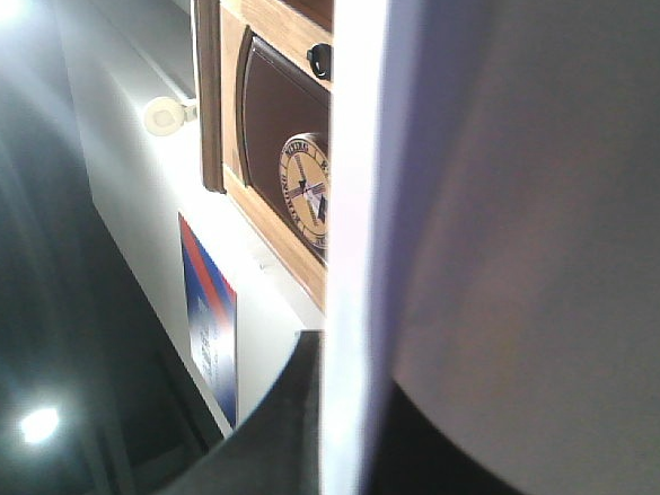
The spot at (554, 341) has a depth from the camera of 43 centimetres.
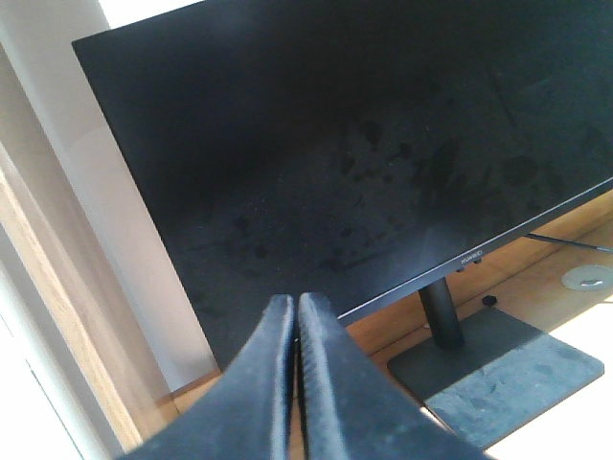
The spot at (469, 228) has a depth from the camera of 47 centimetres.
